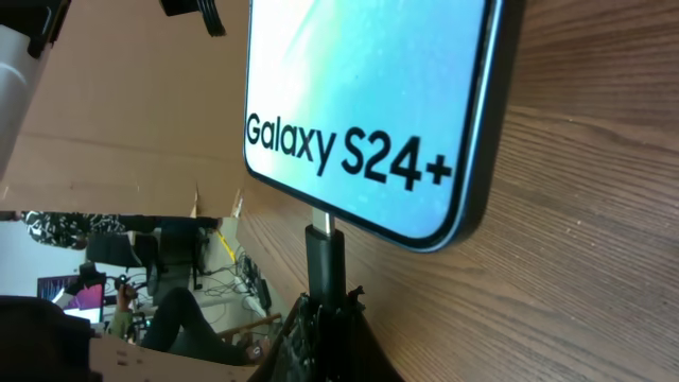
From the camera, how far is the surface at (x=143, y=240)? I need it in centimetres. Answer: Approx. 338.7 centimetres.
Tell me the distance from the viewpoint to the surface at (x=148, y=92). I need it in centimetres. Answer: Approx. 69.3 centimetres.
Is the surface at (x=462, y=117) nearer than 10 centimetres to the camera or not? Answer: Yes.
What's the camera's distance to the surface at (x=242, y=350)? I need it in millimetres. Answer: Approx. 1878 millimetres.
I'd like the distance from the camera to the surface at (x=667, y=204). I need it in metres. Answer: Approx. 0.244 metres.
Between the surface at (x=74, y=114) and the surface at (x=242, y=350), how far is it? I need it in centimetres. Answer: Approx. 161.3 centimetres.
